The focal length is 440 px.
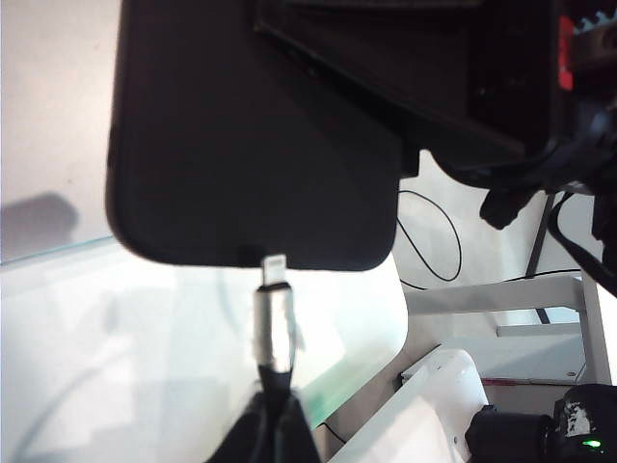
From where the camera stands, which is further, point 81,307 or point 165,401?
point 165,401

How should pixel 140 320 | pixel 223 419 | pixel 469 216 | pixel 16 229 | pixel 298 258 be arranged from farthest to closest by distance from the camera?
1. pixel 469 216
2. pixel 223 419
3. pixel 140 320
4. pixel 16 229
5. pixel 298 258

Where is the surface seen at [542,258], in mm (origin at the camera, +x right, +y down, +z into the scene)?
(1405, 158, 2741)

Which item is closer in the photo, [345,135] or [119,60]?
[119,60]

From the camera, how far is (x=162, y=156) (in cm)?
9.2

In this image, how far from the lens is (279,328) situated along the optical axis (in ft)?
0.319

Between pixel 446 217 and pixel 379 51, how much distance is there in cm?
199.6

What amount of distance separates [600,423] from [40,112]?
1.380 ft

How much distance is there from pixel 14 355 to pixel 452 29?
24.6 centimetres

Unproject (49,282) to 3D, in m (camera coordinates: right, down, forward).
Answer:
(-0.145, 0.027, 0.239)

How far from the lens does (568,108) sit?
0.130 metres

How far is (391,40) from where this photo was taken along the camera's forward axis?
124mm

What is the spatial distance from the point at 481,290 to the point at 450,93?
0.892 m

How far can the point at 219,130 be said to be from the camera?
9.9 cm

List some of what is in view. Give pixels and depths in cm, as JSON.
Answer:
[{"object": "charging port", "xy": [254, 256], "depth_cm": 10.5}, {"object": "phone", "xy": [251, 136], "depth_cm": 10.4}]

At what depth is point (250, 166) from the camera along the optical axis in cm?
10.4

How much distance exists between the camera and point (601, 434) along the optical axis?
1.036 ft

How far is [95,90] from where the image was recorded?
26.0cm
